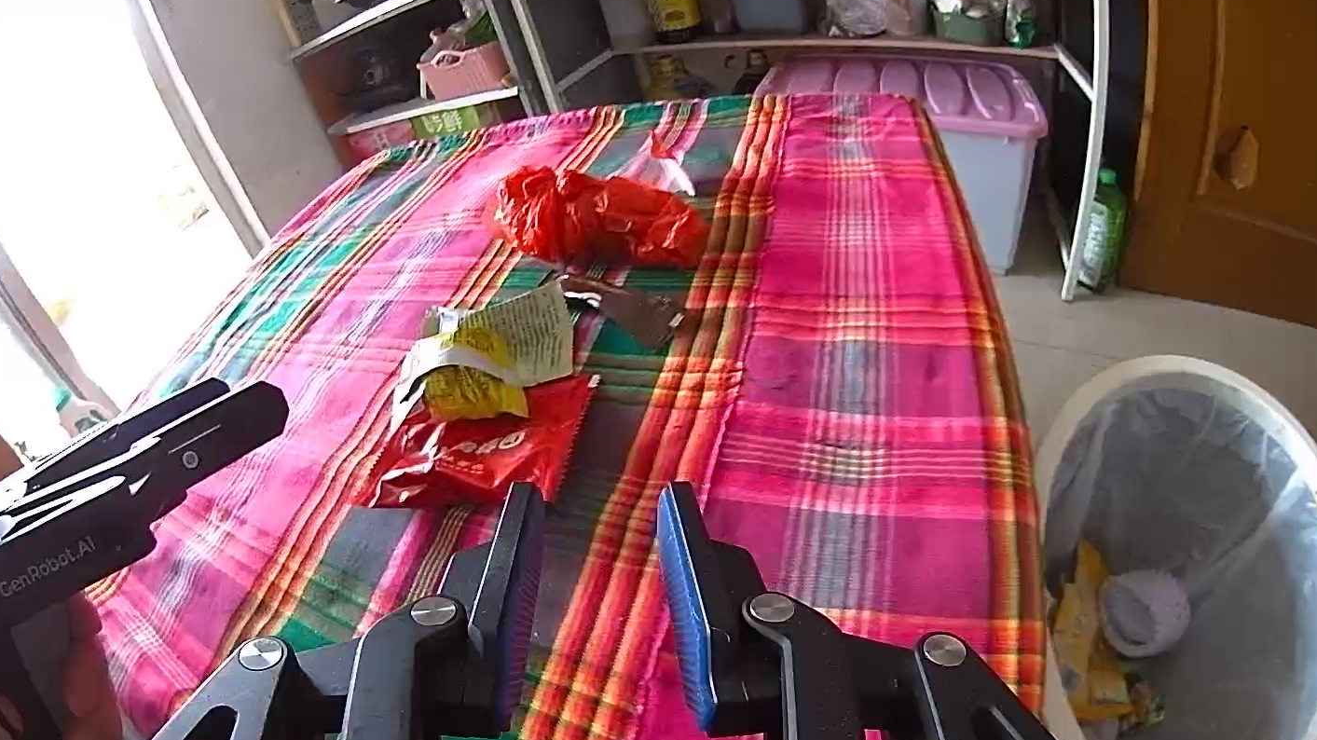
Q1. Which sits closer to the camera, the red snack packet near (431, 462) or the red plastic bag near (565, 218), in this frame?
A1. the red snack packet

Q2. Looking at the red plastic bag near (565, 218), how wide is it in metres?
A2. 0.042 metres

Q3. Camera distance of the pink-lidded storage box near (984, 113) in metres?
A3. 0.719 metres

